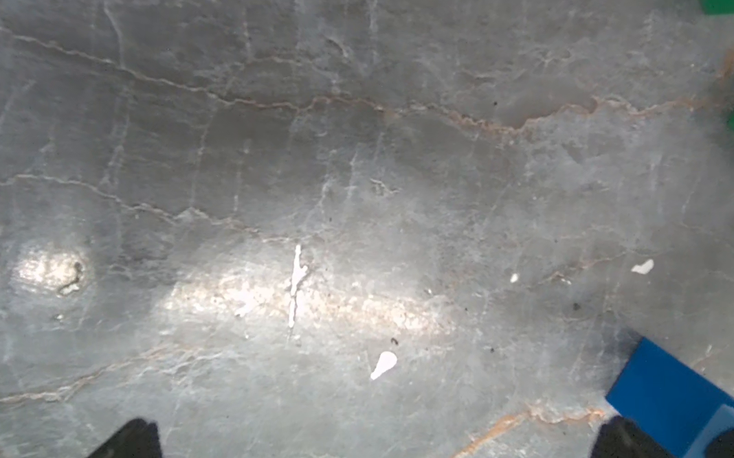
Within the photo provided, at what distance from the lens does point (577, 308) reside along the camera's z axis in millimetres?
187

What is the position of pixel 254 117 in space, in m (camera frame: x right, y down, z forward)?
(-0.030, -0.029, 0.123)

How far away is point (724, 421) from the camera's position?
163 millimetres

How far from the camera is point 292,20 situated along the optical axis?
0.12 m

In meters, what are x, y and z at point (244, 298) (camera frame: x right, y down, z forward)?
(-0.036, 0.019, 0.140)

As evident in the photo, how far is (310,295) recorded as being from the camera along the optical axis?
0.481 feet

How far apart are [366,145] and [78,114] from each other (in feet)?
0.24

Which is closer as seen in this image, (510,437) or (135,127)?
(135,127)

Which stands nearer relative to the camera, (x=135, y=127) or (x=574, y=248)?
(x=135, y=127)

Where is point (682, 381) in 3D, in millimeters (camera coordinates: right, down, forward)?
(127, 57, 191)

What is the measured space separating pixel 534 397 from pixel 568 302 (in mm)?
40

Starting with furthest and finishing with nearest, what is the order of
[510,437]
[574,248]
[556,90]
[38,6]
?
[510,437] → [574,248] → [556,90] → [38,6]

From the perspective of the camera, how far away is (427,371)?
0.17m

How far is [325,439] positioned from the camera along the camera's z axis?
16.7cm

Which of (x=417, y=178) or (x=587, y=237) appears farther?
(x=587, y=237)

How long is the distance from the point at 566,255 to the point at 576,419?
7.8cm

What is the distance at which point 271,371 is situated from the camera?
151 millimetres

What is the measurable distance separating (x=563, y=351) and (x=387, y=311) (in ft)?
0.27

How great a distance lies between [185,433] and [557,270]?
13.8cm

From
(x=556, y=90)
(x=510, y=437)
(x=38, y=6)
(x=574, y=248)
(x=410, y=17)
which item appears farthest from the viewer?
(x=510, y=437)

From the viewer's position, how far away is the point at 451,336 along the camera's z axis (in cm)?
17.1

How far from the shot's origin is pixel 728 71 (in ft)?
0.56

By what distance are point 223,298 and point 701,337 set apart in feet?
0.71
